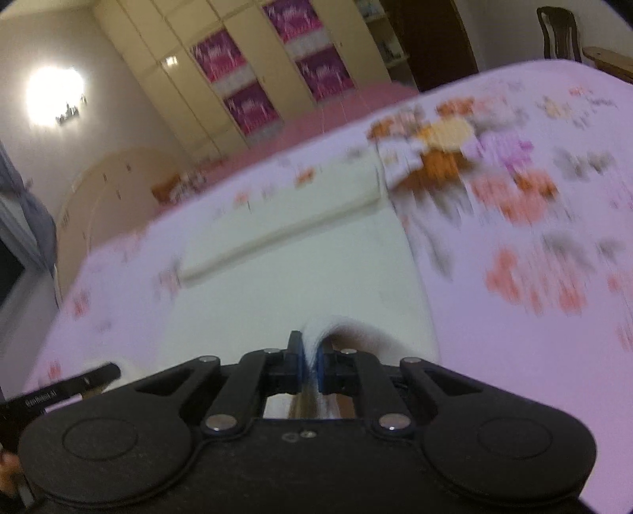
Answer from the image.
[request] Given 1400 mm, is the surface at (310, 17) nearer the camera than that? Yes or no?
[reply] No.
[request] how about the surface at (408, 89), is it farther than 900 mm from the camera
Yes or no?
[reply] Yes.
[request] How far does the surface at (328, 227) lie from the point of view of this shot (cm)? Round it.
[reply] 40 cm.
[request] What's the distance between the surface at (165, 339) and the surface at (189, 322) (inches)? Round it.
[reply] 2 in.
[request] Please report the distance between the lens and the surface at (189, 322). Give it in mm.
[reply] 410 mm.
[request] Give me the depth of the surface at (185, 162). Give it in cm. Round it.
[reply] 257 cm.
